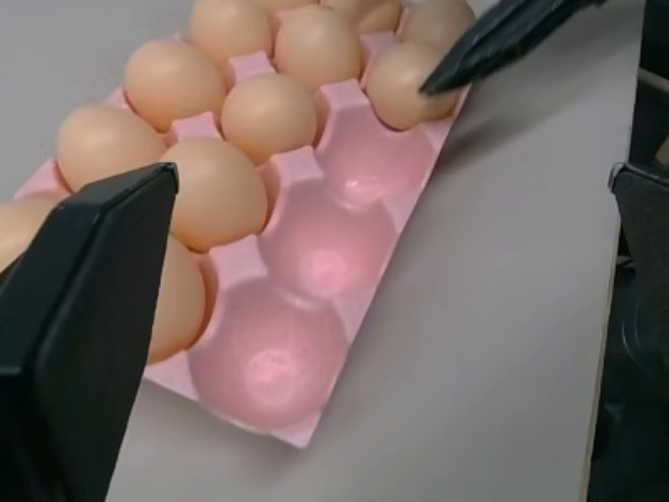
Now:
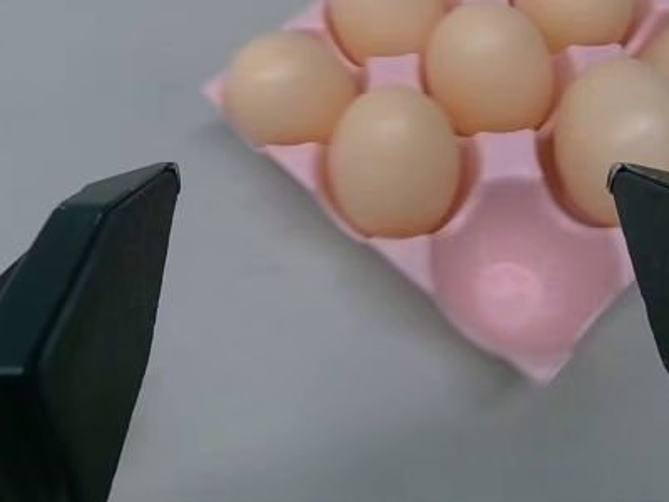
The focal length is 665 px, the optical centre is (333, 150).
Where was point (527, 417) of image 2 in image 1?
[306, 478]
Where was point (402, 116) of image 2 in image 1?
hidden
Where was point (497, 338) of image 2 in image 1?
[265, 419]
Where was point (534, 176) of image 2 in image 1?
[263, 273]
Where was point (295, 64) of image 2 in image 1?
[33, 227]
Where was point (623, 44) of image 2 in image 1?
[314, 145]
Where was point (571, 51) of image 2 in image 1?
[274, 159]
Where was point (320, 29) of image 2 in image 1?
[54, 189]
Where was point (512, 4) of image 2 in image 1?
[220, 129]
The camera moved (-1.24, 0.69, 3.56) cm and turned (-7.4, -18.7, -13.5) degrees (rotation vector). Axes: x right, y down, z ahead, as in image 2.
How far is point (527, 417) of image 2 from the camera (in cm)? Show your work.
Same point in image 1: (306, 478)
Lens distortion: small
With the camera's turn undone = (306, 478) rotated by (7.4, 18.7, 13.5) degrees = (457, 394)
Disparity in x = 457 - 527 = -70 px
Pixels from centre = 457 - 333 = 124 px
Depth = (focal length * move right - pixels from centre * move ahead) / disparity = (665 * (-1.24) - 124 * 3.56) / (-70) = (-824.6 - 441.44) / (-70) = -1266.04 / (-70) = 18.1 cm
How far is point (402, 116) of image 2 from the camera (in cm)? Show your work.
Same point in image 1: hidden, so can't triangulate
Estimated depth ≈ 18.1 cm
